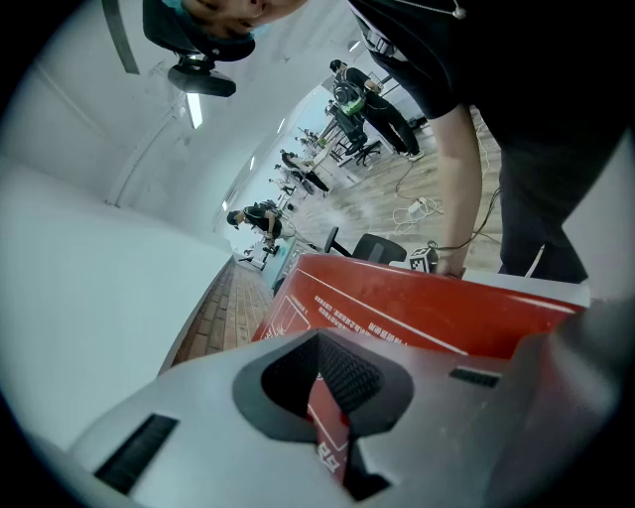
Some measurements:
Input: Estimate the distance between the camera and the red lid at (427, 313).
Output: 0.2 ft.
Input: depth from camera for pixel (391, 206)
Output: 6.1 ft.
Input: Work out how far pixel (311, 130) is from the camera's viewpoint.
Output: 11.3 ft.
